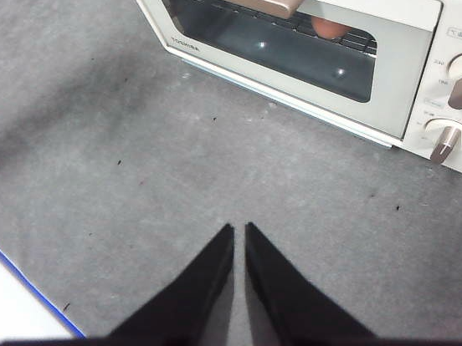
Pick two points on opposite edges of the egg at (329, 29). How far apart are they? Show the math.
Actual span ≈ 2.5 cm
Endpoints: (312, 25), (344, 34)
Span in the image = √((344 − 312)² + (34 − 25)²) = 33 px
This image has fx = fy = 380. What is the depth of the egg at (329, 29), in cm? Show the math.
Distance from the camera = focal length × actual span / span in the image = 380 × 2.5 / 33 = 28.8 cm
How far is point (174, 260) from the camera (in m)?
0.375
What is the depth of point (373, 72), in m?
0.296
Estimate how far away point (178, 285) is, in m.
0.082
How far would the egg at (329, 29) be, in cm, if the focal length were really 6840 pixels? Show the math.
Distance from the camera = focal length × actual span / span in the image = 6840 × 2.5 / 33 = 518.2 cm
